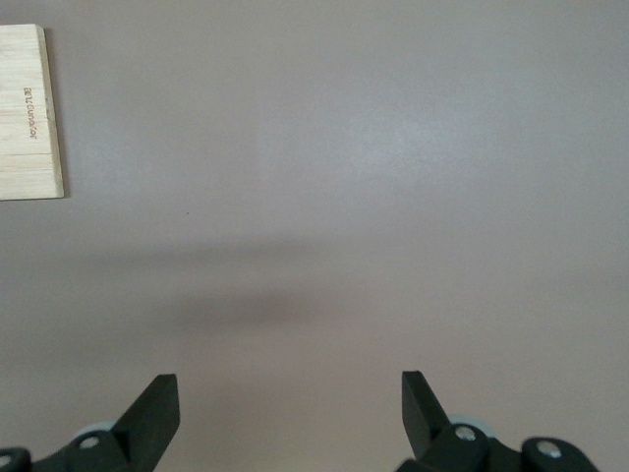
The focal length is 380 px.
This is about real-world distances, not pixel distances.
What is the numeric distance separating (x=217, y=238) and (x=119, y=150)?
19.3 cm

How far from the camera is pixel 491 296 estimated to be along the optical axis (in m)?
0.564

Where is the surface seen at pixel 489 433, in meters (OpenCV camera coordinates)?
(0.271, 0.307, 0.591)

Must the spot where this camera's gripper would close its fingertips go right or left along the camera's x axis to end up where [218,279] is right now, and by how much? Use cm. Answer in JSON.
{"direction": "left", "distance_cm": 13.8}

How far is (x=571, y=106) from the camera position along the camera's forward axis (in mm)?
526

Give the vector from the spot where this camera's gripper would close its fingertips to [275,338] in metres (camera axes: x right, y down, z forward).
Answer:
(-0.053, 0.096, 0.422)

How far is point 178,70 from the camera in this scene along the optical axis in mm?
540

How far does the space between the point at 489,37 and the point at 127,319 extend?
67.3 cm

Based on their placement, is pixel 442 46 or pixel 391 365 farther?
pixel 391 365

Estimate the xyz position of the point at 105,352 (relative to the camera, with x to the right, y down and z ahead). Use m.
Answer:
(-0.336, 0.183, 0.599)

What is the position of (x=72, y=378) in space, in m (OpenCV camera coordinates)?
(-0.394, 0.227, 0.607)

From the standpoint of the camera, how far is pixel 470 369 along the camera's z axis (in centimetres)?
58.0

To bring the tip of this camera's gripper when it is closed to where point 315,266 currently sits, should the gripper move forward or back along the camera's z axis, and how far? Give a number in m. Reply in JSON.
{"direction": "forward", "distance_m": 0.405}

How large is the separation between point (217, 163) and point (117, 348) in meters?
0.334

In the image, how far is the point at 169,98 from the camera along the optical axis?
1.790ft

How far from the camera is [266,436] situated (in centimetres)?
60.8

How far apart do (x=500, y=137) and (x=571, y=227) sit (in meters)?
0.168

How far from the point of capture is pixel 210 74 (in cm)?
53.9

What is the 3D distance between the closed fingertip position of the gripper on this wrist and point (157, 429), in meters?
0.056

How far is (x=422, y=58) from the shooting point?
52.6 centimetres

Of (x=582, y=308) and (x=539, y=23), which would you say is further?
(x=582, y=308)

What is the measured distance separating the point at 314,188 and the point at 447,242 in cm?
21.1

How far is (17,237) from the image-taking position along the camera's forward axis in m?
0.580

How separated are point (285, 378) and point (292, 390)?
0.078 feet
